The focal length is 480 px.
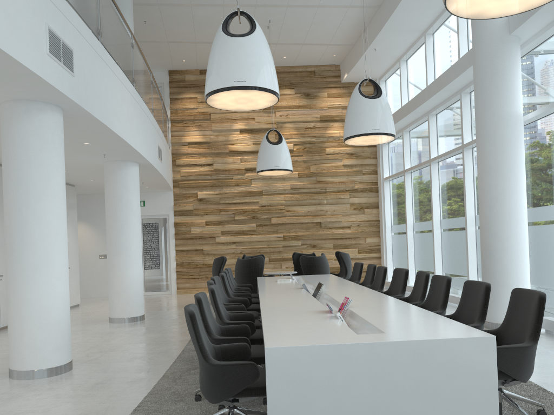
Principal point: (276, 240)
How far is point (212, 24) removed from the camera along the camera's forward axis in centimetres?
1147

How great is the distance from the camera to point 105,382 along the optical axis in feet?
16.6

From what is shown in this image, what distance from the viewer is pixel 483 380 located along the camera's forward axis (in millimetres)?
3103

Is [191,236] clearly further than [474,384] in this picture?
Yes

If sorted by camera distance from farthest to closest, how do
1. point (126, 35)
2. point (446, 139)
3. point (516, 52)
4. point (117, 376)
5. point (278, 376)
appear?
point (446, 139) → point (126, 35) → point (516, 52) → point (117, 376) → point (278, 376)

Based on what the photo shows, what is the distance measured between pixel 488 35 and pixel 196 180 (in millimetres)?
9217

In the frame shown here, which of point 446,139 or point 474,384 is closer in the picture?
point 474,384

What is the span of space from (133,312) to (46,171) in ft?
14.2

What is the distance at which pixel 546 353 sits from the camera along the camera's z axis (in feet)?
18.3

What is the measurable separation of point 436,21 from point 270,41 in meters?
4.24

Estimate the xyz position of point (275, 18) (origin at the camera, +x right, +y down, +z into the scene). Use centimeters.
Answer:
(-3, -524, 1127)

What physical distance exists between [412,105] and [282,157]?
318cm

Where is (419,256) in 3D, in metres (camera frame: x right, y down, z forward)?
(3.63, 0.42, 12.26)

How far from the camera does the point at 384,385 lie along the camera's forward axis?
307cm

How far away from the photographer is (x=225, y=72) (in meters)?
5.24

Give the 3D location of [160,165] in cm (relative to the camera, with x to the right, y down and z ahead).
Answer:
(-267, -173, 1103)

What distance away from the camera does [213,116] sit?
1436 cm

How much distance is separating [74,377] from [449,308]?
6952mm

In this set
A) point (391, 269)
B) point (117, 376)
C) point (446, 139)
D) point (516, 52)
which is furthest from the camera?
point (391, 269)

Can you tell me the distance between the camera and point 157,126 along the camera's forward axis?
419 inches

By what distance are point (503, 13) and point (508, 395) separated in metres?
2.91

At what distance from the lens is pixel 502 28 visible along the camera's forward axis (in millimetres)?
6948

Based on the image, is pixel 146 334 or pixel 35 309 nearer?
pixel 35 309
